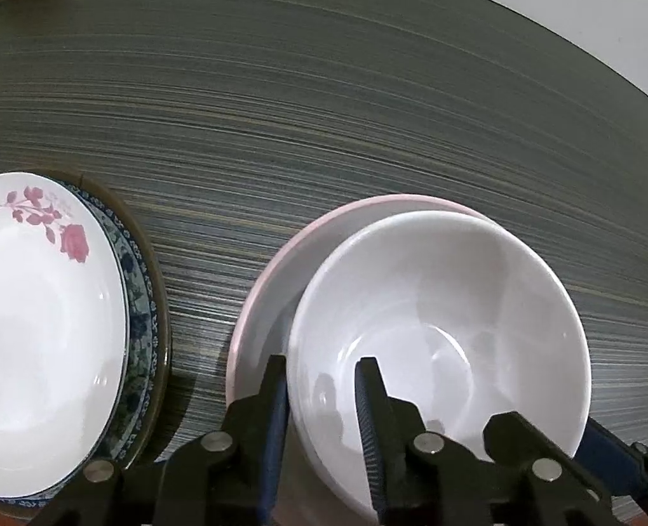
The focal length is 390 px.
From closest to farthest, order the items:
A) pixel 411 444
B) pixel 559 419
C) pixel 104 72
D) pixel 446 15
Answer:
pixel 411 444 < pixel 559 419 < pixel 104 72 < pixel 446 15

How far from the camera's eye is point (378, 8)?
32.4 cm

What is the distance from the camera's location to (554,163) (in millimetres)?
303

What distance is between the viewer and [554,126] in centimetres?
32.3

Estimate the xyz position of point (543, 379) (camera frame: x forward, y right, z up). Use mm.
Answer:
(140, 91, -49)

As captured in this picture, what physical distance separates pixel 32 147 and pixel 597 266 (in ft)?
1.46

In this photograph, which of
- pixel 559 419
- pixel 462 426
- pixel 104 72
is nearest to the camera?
pixel 559 419

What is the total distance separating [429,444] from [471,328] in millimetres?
94

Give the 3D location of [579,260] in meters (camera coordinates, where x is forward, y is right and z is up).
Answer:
(0.270, 0.209, 0.002)

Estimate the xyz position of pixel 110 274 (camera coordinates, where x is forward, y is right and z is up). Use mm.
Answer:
(167, -102, -6)

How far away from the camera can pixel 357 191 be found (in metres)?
0.24

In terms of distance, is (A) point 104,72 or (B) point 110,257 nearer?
(B) point 110,257

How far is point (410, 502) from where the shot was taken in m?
0.06

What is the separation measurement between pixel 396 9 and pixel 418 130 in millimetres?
165

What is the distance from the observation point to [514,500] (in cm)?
6.1

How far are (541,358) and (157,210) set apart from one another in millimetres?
213

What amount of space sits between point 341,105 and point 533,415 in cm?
23.3

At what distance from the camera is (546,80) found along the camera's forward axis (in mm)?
352

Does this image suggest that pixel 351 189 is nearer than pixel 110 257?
No

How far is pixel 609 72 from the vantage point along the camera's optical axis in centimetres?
41.8

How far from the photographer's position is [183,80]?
0.25m

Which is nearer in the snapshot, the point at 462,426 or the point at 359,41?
the point at 462,426

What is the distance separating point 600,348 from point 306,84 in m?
0.31
